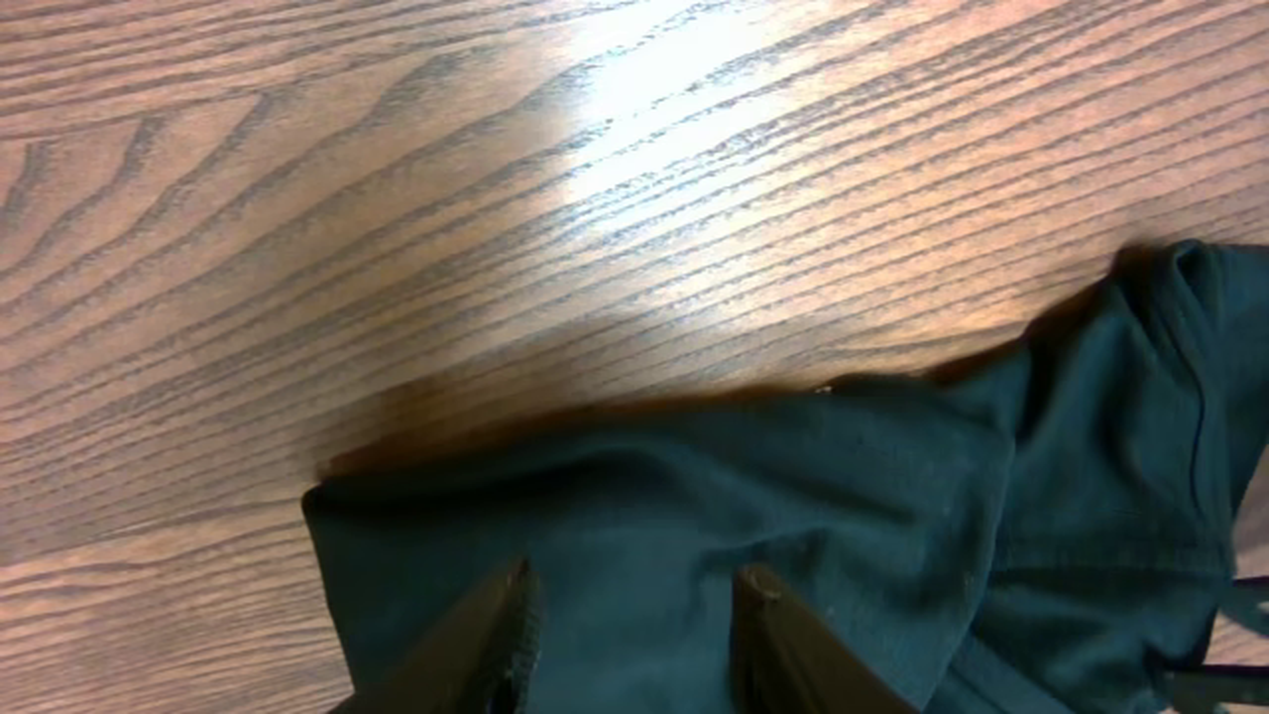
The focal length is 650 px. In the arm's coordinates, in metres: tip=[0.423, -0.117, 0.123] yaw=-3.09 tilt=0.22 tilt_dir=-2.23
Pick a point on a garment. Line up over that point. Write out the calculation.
Garment: pixel (988, 514)
Spot straight below the gripper: (578, 350)
Error right in the picture ≈ 0.149 m
Error up in the picture ≈ -0.063 m
Picture right, in the arm's axes = (cos(yaw), sin(yaw)) = (cos(-3.09), sin(-3.09)) = (-0.999, -0.052)
Picture up, in the arm's axes = (-sin(yaw), cos(yaw)) = (0.052, -0.999)
Move = error right × picture right + error up × picture up = 0.149 × (-0.999, -0.052) + (-0.063) × (0.052, -0.999) = (-0.152, 0.055) m
Goal = tip + move = (0.423, -0.117) + (-0.152, 0.055) = (0.271, -0.062) m
Distance to move = √((-0.152)² + 0.055²) = 0.162 m
Lined up to begin with (within 0.02 m)? 0.162 ≥ 0.02, so no
